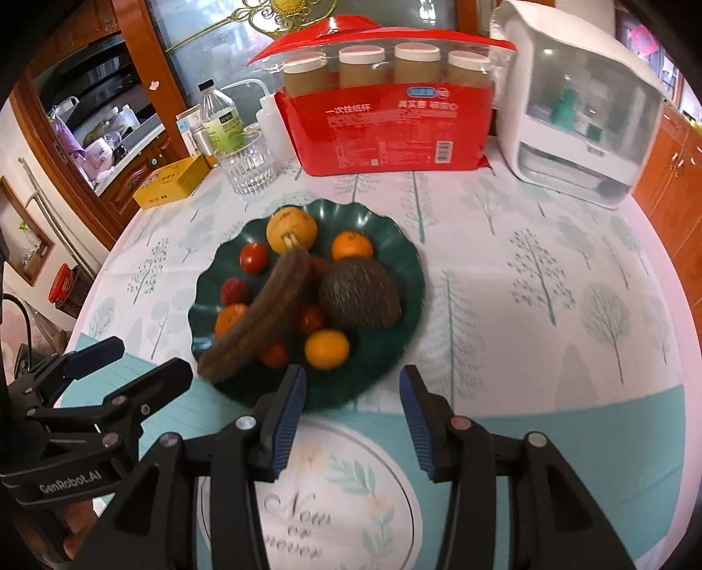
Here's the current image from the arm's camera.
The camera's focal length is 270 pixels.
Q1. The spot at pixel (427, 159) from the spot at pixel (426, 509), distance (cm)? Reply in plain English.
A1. The spot at pixel (427, 159) and the spot at pixel (426, 509) sit about 41.0 cm from each other.

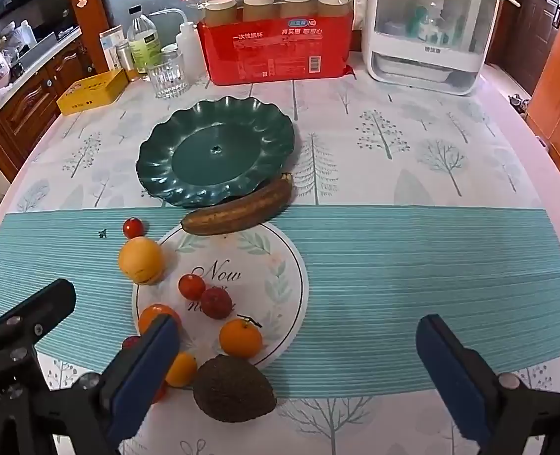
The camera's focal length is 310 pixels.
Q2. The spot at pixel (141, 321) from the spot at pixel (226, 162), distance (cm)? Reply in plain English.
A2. The spot at pixel (141, 321) and the spot at pixel (226, 162) sit about 25.0 cm from each other.

